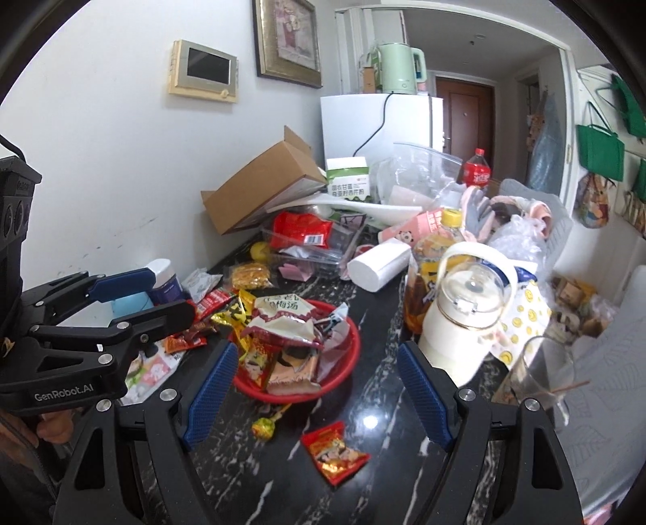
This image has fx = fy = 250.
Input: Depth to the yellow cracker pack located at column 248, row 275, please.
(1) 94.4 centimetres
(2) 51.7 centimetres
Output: 2
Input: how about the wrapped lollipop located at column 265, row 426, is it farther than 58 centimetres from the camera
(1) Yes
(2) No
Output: 2
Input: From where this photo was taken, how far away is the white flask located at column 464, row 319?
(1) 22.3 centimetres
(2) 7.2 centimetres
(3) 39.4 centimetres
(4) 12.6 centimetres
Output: 1
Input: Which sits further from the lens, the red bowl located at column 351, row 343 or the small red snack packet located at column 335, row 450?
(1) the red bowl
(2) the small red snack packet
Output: 1
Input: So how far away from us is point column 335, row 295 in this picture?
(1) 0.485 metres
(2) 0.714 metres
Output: 1
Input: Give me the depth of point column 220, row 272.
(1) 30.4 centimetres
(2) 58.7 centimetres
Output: 2
